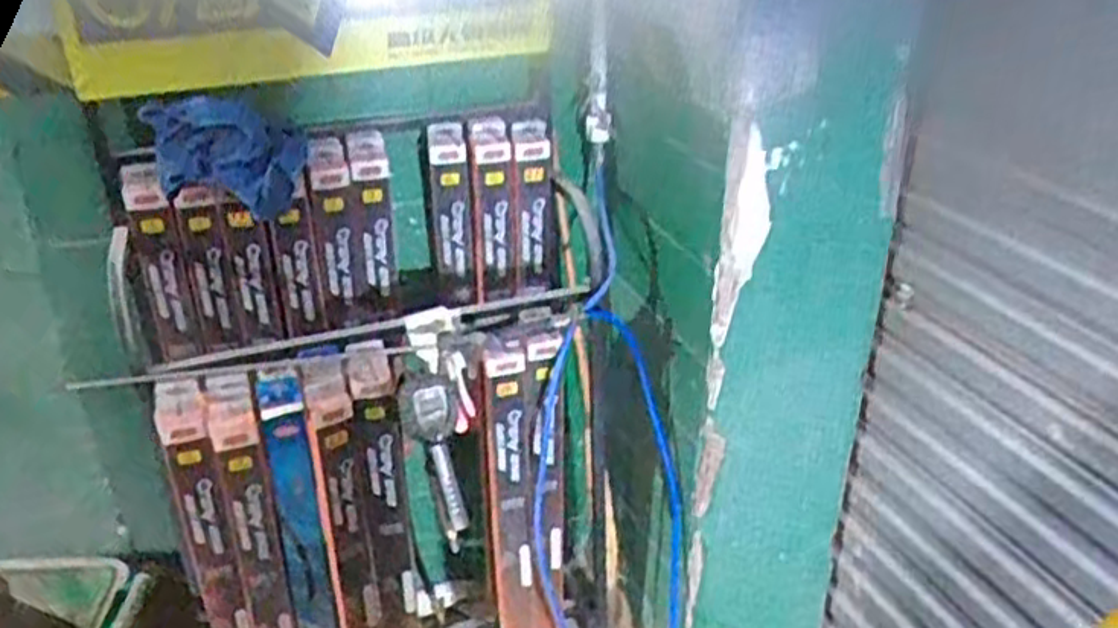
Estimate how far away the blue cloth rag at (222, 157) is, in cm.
139.9
